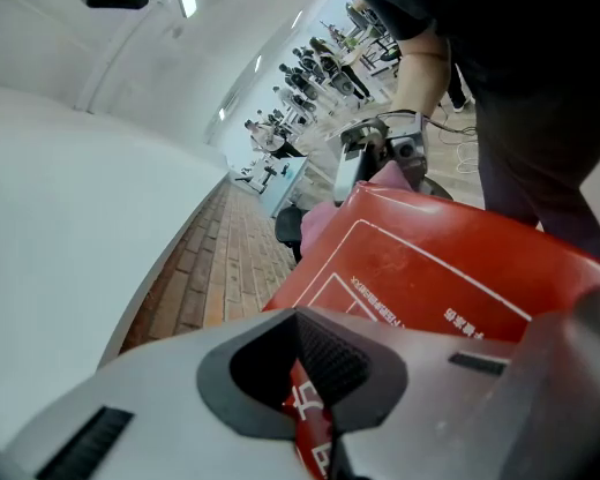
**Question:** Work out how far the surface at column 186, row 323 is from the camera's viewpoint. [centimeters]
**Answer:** 33.9 cm

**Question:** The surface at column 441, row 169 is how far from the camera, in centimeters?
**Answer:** 129.8 cm

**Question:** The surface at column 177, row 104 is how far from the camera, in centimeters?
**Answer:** 201.9 cm

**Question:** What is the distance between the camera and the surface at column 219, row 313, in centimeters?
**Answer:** 43.1 cm

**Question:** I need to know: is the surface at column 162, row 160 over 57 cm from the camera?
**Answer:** yes

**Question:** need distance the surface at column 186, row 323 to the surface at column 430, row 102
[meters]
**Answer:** 0.640 m

